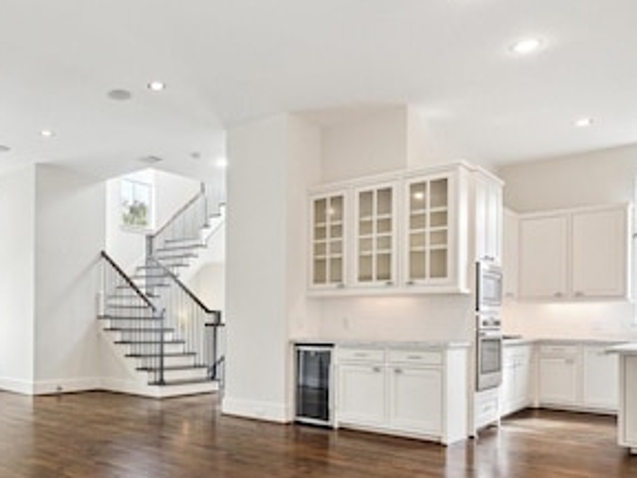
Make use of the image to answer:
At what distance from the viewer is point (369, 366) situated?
5.95m

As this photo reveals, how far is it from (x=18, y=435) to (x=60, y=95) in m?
3.28

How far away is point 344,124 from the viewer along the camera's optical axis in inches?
272

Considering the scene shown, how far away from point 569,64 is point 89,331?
22.1ft

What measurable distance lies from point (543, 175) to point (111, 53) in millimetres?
6165

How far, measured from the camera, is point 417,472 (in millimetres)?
4415

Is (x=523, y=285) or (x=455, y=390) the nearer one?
(x=455, y=390)

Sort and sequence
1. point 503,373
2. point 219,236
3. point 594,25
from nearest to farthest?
point 594,25
point 503,373
point 219,236

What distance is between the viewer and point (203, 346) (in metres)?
9.41

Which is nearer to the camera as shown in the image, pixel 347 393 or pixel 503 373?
pixel 347 393

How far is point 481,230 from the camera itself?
6.46 meters

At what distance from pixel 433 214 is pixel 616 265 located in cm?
308

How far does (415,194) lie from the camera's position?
20.6 feet

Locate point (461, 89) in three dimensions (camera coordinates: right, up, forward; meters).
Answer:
(1.22, 1.33, 6.18)

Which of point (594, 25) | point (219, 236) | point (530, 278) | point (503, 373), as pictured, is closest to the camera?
point (594, 25)

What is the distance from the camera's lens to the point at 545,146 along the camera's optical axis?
8359 millimetres

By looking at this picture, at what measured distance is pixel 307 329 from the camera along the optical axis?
6.63 metres

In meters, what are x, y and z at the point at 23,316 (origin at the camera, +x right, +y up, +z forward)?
(-4.26, -1.09, 7.89)

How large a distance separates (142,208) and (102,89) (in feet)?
21.6

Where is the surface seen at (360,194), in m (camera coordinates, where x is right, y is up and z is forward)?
(0.36, 0.42, 6.54)

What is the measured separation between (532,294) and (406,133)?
3.21 meters

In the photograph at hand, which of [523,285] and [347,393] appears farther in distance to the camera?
[523,285]

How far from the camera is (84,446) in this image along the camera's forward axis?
4.59 metres
